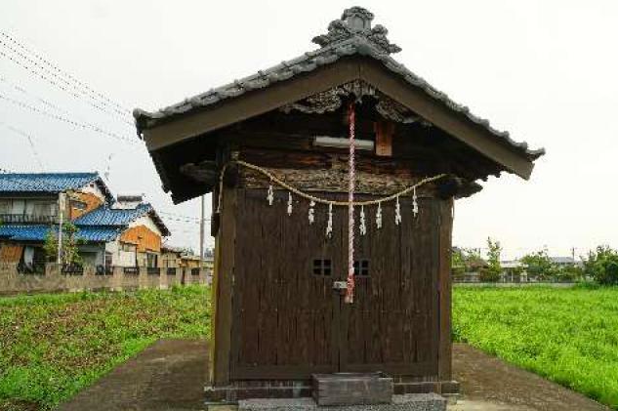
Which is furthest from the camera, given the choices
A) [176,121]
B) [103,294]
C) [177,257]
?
[177,257]

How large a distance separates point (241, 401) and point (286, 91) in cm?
310

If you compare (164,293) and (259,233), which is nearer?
(259,233)

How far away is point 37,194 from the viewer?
134ft

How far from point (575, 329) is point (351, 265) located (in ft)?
43.5

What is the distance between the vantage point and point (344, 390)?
18.1 feet

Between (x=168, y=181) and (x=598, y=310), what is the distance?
2028 centimetres

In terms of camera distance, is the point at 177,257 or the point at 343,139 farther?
the point at 177,257

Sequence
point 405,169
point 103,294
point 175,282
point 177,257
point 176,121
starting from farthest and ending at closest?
point 177,257 > point 175,282 > point 103,294 > point 405,169 > point 176,121

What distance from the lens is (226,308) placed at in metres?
5.86

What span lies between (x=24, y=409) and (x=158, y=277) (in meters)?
28.2

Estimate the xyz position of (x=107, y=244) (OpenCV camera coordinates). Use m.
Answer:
(-14.11, 2.74, 39.77)

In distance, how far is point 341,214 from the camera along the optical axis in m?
6.21

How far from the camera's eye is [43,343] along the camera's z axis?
12740mm

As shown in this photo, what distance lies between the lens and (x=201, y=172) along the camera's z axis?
584 centimetres

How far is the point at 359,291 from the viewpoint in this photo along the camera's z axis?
618 cm

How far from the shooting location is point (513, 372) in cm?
880

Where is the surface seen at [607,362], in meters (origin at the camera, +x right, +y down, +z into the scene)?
(5.85, 3.08, 11.10)

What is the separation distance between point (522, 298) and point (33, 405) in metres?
25.4

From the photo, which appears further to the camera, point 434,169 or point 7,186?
point 7,186

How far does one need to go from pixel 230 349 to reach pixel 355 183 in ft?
7.33

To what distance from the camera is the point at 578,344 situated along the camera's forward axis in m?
13.6

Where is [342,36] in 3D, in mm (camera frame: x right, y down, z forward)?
(383, -1946, 6530)
